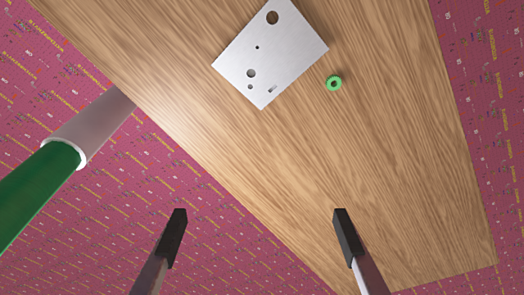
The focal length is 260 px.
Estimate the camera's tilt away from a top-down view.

35°

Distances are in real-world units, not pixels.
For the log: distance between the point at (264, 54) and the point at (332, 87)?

13.7 cm

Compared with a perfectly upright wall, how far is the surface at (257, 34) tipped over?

90°

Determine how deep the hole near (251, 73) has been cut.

0.9 cm

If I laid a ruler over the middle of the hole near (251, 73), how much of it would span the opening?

1.6 cm

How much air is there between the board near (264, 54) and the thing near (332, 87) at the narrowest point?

4.2 cm

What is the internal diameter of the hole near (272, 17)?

2.0 cm

